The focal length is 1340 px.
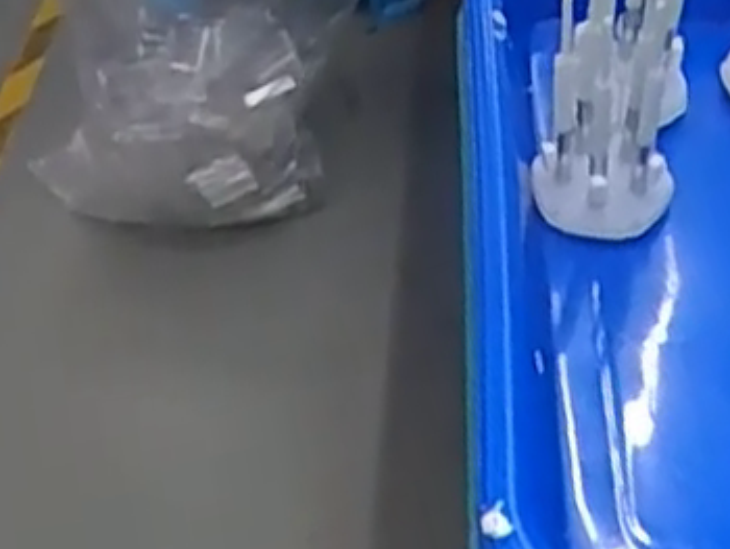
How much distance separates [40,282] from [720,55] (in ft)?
3.680

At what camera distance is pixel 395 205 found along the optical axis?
55.00 inches

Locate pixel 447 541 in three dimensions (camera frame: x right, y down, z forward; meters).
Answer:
(0.076, 0.246, 1.272)

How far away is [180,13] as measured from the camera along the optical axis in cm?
141.6

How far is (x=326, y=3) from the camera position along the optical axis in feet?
4.916

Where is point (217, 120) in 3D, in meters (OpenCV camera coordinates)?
(-0.151, -0.158, 1.357)

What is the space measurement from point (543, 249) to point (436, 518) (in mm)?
933

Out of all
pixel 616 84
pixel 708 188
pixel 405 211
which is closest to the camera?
pixel 616 84

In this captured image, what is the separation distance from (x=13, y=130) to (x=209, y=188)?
1.088 ft

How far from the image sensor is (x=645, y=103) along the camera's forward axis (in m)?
0.358

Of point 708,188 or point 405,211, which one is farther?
point 405,211

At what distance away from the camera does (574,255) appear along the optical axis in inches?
14.89

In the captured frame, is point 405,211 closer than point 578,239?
No

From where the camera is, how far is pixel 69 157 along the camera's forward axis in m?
1.460

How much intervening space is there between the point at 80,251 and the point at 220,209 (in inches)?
6.39

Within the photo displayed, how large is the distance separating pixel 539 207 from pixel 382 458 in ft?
3.074

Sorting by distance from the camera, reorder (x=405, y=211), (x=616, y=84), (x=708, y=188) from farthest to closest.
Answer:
(x=405, y=211) > (x=708, y=188) > (x=616, y=84)

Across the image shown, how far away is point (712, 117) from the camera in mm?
411

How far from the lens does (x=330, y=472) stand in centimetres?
130.7

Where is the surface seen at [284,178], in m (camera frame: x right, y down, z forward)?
(-0.085, -0.101, 1.404)

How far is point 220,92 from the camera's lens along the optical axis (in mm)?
1417

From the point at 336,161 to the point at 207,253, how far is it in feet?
0.559
